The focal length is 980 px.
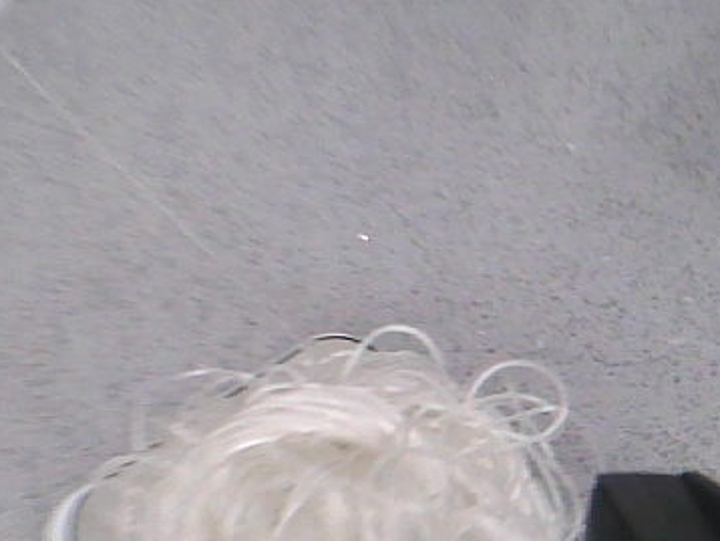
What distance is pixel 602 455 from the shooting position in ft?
1.339

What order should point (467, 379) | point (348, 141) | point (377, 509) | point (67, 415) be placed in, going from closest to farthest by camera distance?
1. point (377, 509)
2. point (67, 415)
3. point (467, 379)
4. point (348, 141)

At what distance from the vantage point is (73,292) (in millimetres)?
432

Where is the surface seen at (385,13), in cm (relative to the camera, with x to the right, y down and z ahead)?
(1.4, -14.4, 56.2)

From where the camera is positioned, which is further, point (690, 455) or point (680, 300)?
point (680, 300)

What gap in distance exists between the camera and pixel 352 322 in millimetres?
436

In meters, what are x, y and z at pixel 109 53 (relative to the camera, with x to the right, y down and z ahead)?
(-0.135, -0.117, 0.527)

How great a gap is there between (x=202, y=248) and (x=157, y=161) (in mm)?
59

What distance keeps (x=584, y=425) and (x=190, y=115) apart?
24.7 cm

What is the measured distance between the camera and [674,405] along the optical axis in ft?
1.396

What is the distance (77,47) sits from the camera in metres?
0.527

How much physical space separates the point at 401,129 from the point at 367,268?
9.1cm

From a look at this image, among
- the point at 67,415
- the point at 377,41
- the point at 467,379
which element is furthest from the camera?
the point at 377,41

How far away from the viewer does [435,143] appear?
0.505m

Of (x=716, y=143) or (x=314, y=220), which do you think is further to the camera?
(x=716, y=143)

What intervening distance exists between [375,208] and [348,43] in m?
0.117

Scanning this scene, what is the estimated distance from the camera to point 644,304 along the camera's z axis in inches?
17.95

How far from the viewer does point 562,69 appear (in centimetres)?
54.6

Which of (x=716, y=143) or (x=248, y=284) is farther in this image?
(x=716, y=143)

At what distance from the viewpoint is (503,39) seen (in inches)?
21.93

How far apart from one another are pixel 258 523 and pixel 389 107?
0.956ft

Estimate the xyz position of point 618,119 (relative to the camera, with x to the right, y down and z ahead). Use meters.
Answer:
(0.133, -0.078, 0.527)

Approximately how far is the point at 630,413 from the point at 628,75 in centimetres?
20.9
